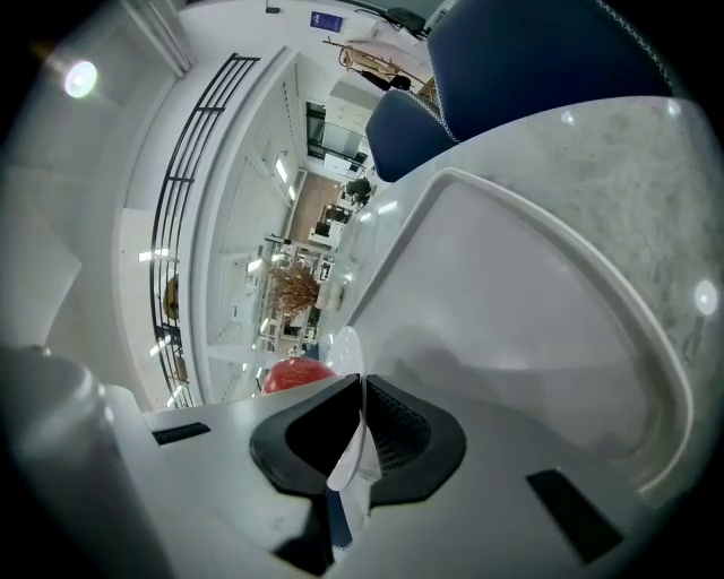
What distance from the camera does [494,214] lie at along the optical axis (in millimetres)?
110

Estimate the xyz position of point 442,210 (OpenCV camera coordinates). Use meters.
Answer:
(0.090, -0.094, 0.171)

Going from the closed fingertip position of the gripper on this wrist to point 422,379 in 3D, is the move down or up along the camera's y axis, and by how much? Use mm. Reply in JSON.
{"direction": "down", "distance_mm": 32}

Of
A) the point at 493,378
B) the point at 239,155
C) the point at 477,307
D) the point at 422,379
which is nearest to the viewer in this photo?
the point at 493,378

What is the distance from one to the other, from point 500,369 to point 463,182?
6.77 inches

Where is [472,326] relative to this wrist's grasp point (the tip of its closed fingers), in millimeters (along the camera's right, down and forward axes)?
(92, -28, 13)

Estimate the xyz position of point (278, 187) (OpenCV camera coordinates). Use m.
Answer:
(-2.471, -3.138, 4.239)

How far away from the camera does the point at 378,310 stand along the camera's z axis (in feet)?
0.90

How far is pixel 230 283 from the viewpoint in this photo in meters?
3.27

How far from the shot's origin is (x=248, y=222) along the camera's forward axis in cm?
334.0

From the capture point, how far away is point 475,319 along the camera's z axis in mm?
118

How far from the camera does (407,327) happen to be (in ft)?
0.65

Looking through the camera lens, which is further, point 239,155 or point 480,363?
point 239,155

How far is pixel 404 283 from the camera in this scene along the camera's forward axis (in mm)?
221

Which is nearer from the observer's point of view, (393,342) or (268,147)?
(393,342)

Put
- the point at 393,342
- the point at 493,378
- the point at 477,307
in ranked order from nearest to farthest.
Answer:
the point at 493,378 < the point at 477,307 < the point at 393,342

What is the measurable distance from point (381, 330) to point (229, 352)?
3.37 meters

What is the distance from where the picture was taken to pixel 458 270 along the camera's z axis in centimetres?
14.2

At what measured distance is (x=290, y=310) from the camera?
52.8 cm

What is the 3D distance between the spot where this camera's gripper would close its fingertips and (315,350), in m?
0.81

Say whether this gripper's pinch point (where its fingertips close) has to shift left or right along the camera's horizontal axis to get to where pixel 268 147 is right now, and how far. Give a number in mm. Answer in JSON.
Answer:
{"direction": "left", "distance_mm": 2071}

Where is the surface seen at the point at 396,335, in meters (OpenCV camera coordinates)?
(0.043, 0.053, 0.215)

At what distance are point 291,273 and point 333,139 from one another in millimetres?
6020

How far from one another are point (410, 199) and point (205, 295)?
3098 mm

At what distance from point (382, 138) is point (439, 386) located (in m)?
0.74

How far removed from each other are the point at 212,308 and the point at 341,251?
2.97 metres

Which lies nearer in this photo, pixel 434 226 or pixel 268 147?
pixel 434 226
